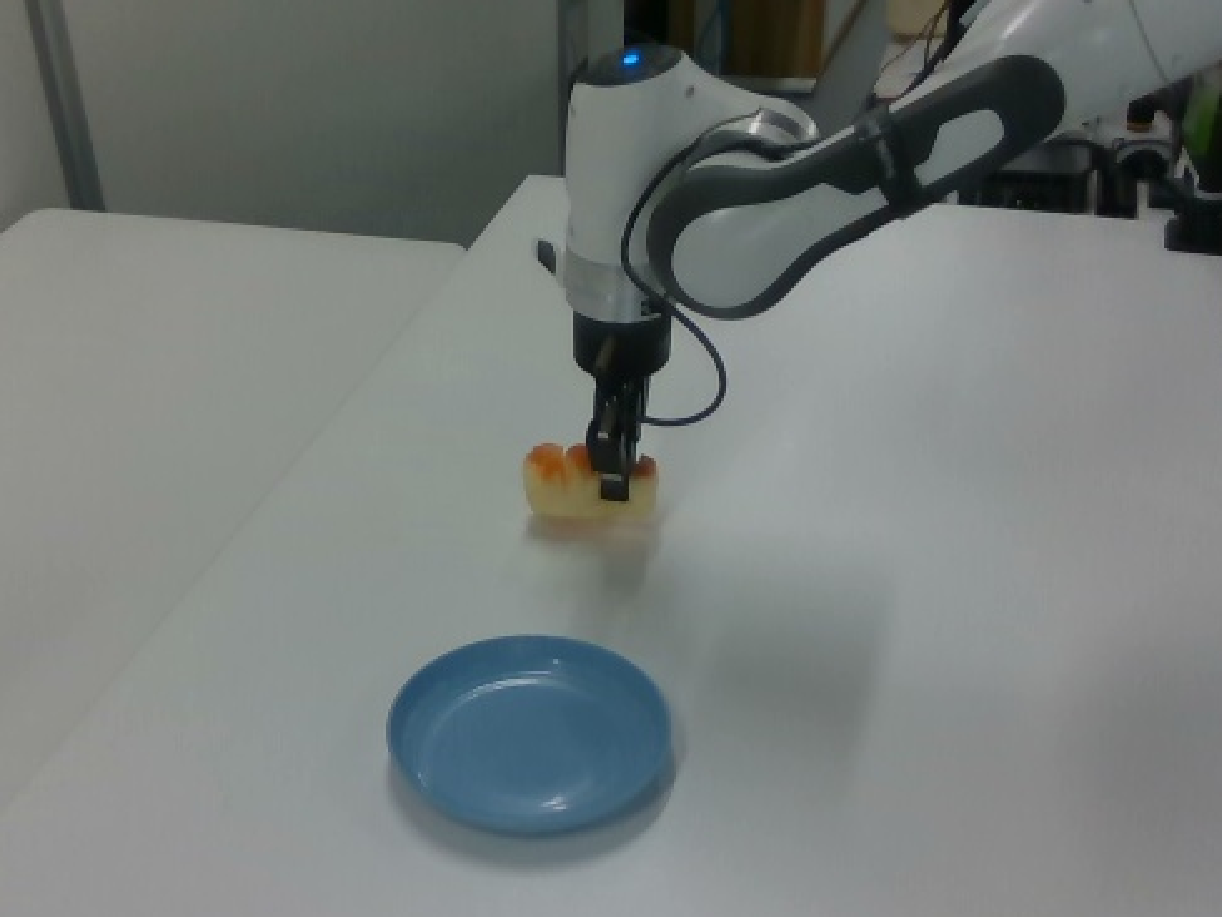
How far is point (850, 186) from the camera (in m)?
0.92
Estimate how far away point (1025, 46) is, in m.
0.88
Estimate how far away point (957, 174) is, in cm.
91.0
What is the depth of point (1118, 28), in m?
0.87
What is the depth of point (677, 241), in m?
0.97
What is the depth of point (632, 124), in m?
1.01
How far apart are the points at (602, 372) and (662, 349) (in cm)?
4.8
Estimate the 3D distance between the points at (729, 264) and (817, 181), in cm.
7.1
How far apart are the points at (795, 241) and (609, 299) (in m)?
0.18
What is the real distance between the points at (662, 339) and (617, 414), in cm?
6.6
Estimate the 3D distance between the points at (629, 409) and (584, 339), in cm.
7.4
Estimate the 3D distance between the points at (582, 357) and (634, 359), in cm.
4.2
